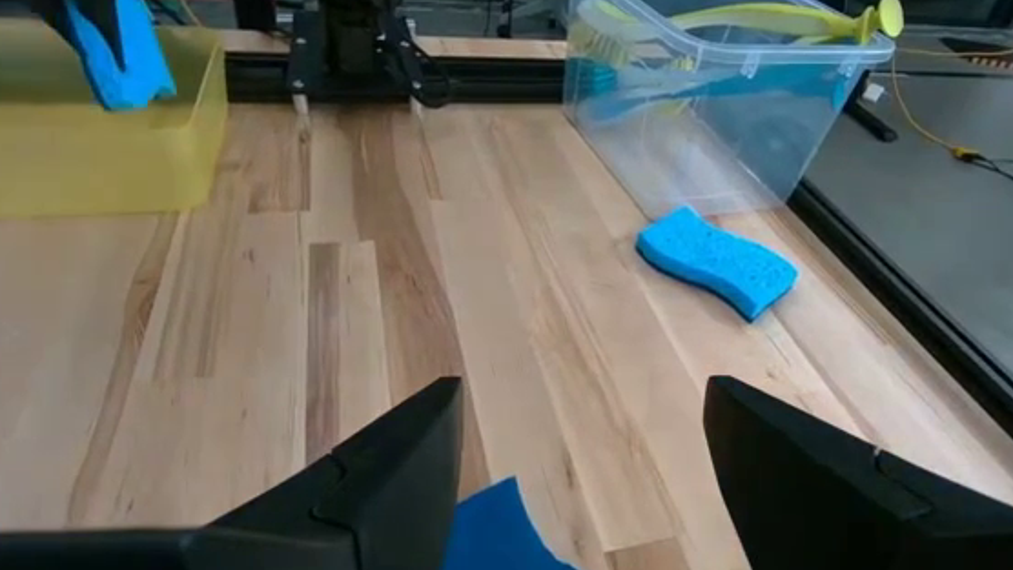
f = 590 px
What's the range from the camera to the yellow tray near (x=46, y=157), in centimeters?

~36.9 centimeters

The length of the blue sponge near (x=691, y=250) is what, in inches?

~4.2 inches

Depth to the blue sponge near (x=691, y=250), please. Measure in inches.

~17.1 inches

